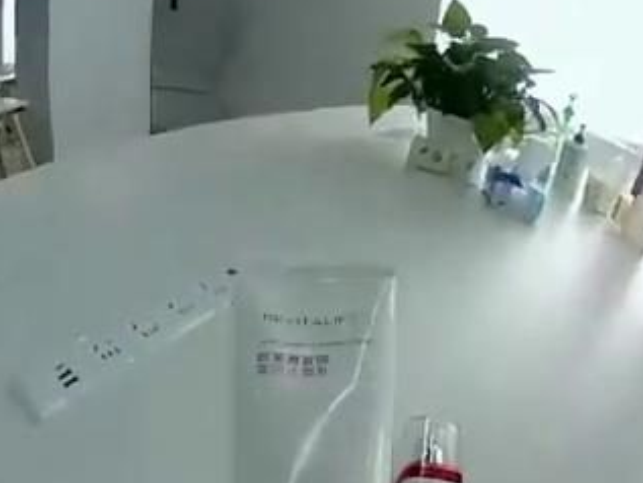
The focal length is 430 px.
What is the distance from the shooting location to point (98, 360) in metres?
0.297

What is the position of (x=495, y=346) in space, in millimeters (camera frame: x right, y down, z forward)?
(169, 94, 378)

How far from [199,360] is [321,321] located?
229mm

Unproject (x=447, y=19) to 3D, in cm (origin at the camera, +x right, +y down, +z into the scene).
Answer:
(27.9, -50.5, 83.7)

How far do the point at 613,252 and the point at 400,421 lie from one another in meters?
0.649

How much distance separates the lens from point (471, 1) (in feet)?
6.244

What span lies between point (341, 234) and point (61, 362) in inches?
14.10

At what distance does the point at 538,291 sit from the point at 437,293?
0.157m

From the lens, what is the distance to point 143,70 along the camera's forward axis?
94.29 inches

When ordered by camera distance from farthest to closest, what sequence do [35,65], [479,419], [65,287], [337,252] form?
[35,65], [337,252], [65,287], [479,419]

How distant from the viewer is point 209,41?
2.755 meters

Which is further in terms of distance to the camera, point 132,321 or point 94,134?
point 94,134

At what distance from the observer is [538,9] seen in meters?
1.736

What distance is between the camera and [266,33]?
253.2 centimetres

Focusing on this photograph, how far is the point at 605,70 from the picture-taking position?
1.662m

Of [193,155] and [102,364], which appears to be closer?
[102,364]

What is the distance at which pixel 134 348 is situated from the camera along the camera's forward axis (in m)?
0.317
